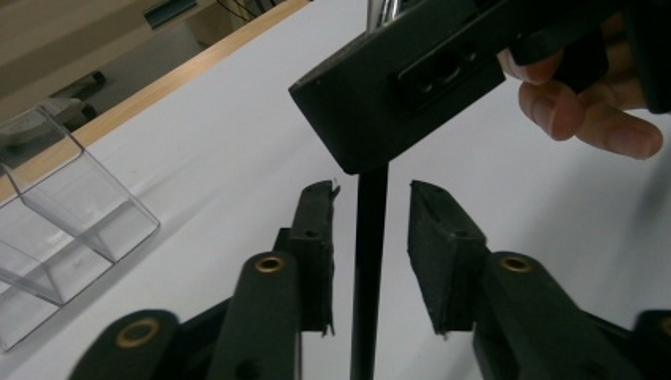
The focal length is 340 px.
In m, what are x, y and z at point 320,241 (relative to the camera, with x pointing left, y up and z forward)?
(0.004, -0.012, 0.078)

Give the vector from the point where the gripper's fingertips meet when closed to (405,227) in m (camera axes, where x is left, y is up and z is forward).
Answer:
(-0.038, -0.018, 0.121)

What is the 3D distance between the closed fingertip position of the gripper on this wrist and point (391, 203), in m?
0.141

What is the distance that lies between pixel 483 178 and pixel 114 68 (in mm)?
2326

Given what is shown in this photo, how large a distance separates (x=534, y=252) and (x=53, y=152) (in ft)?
1.057

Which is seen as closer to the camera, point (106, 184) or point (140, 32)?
point (106, 184)

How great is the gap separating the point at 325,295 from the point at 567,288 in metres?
0.171

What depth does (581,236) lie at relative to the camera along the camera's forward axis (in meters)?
0.206

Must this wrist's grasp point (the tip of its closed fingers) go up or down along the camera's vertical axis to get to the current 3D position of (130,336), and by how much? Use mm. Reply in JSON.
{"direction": "down", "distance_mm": 17}

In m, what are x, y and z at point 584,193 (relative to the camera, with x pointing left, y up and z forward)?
(-0.163, -0.003, 0.223)

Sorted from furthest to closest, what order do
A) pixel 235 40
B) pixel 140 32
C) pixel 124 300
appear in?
pixel 140 32, pixel 235 40, pixel 124 300

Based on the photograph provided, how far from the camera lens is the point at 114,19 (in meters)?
1.216

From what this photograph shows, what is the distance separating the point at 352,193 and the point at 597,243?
15.8cm

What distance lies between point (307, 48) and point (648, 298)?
1.273 feet

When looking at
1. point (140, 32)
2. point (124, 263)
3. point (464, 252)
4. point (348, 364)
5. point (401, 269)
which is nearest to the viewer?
point (464, 252)

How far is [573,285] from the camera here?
189 mm

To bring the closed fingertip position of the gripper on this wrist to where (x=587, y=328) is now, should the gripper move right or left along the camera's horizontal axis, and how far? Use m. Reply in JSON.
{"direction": "right", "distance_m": 0.030}

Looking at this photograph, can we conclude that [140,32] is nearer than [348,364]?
No

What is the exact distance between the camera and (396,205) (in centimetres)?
24.9

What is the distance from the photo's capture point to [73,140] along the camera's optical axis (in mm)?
224

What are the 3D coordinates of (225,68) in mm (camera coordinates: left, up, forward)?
(138, 151, 428)

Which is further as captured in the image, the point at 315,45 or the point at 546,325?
the point at 315,45

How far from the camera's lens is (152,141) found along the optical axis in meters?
0.356

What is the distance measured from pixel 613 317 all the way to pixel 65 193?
32.0 cm

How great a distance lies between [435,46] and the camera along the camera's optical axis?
9.5cm

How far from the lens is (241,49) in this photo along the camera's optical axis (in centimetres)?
45.3

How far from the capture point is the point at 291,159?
301 mm
